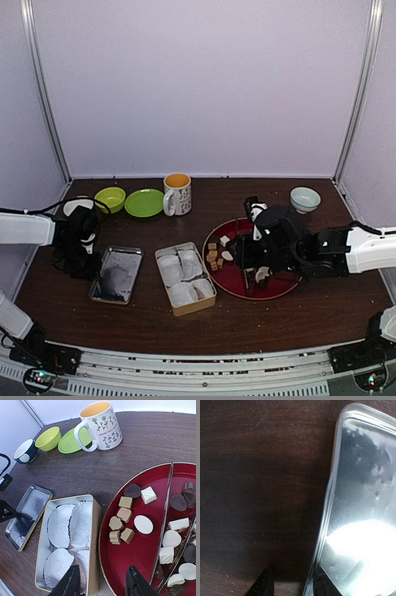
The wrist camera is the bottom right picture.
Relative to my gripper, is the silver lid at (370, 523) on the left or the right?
right
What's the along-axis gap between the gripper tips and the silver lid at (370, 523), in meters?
0.01 meters
